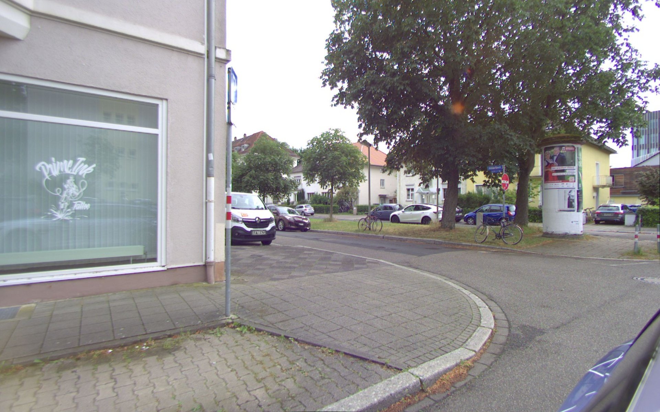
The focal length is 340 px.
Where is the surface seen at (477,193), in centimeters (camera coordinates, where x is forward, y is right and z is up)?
(3394, 1515, 86)

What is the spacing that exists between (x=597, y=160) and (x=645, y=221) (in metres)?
13.7

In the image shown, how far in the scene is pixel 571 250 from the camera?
36.0 feet

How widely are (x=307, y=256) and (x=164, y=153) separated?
15.5ft

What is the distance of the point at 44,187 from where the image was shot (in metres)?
5.00

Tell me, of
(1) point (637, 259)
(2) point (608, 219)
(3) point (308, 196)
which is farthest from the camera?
(3) point (308, 196)

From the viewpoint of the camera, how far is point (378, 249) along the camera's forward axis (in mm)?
11137

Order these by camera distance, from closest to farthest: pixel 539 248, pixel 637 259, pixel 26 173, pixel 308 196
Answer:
pixel 26 173 < pixel 637 259 < pixel 539 248 < pixel 308 196

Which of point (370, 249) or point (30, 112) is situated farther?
point (370, 249)

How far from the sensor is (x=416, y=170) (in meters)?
19.6

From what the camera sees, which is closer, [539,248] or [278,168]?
[539,248]

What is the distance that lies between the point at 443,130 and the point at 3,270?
17.8 meters

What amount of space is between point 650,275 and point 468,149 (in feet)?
24.5

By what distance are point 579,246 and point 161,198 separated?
42.4ft

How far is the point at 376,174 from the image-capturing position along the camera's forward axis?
51186 mm

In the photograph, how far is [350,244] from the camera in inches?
489

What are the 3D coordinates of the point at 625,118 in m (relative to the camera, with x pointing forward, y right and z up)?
(14.72, 12.95, 3.47)

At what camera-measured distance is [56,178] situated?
5049 mm

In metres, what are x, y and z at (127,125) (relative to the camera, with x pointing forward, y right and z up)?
(5.29, -3.07, 1.15)

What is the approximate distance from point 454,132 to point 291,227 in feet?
31.4

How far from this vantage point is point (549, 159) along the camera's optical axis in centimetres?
1412

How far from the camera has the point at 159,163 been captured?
555cm

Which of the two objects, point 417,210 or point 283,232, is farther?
point 417,210
